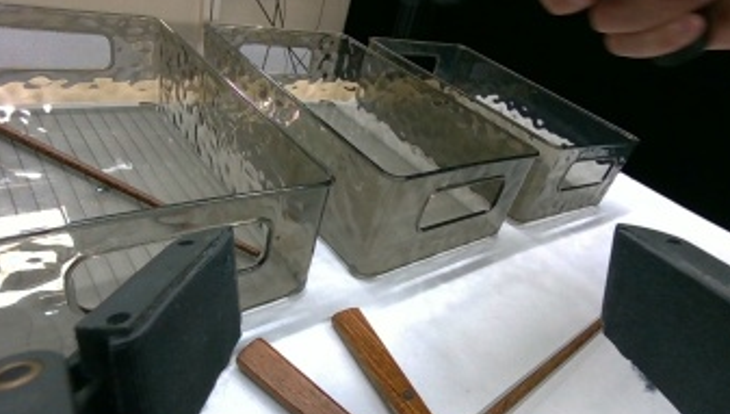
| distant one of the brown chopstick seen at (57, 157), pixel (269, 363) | the brown chopstick seen at (57, 157) |
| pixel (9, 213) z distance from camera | 27 centimetres |
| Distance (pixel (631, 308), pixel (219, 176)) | 30 centimetres |
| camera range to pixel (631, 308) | 9 centimetres |
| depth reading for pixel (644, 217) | 49 centimetres |
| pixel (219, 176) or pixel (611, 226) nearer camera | pixel (219, 176) |
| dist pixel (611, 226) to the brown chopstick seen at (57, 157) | 47 centimetres |
